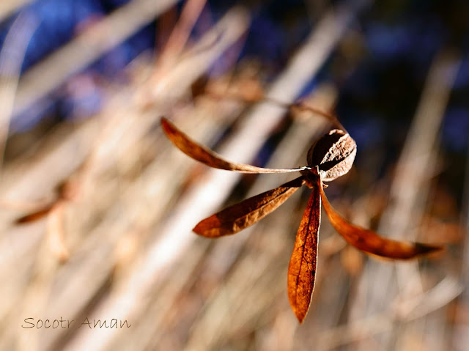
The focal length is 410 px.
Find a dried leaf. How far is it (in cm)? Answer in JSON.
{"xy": [211, 154], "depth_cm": 7.1}
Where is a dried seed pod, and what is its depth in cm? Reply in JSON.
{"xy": [333, 154], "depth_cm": 7.5}
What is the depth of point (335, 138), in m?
0.075
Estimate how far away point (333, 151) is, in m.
0.075
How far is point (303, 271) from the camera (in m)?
0.072
